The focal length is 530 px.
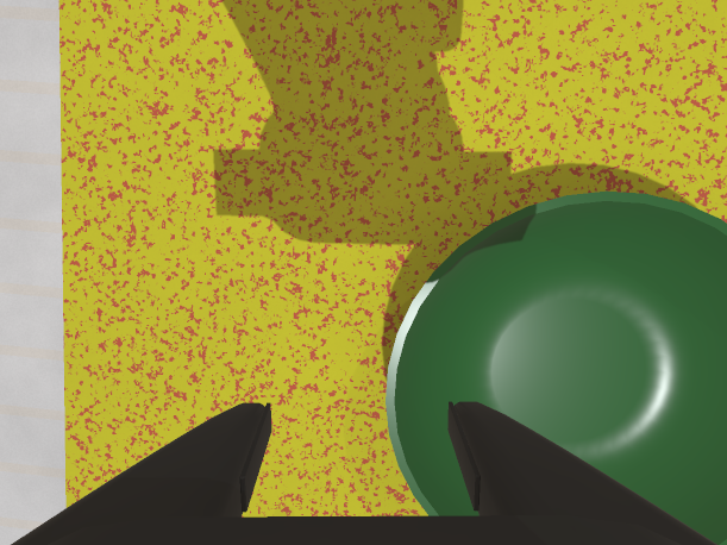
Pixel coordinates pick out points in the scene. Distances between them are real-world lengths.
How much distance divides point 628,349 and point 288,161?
0.483ft

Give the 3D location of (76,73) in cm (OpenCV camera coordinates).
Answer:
(-11.0, -7.6, 20.1)

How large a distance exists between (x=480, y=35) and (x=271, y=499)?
0.202 m

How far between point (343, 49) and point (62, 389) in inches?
7.20

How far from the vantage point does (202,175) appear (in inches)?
8.06

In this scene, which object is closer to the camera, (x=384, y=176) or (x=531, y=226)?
(x=531, y=226)

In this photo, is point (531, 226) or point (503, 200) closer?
point (531, 226)

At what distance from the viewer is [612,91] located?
19.1 cm

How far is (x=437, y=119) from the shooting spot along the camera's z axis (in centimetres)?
19.6

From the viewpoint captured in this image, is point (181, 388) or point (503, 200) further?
point (181, 388)

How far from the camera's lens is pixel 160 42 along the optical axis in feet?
0.647

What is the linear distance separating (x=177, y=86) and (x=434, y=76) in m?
0.097

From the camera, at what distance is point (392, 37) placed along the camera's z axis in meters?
0.192

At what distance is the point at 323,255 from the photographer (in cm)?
20.7

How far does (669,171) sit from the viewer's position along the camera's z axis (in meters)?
0.194

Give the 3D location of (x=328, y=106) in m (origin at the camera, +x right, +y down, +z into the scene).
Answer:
(-0.013, -0.062, 0.197)

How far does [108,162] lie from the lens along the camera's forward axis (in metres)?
0.206

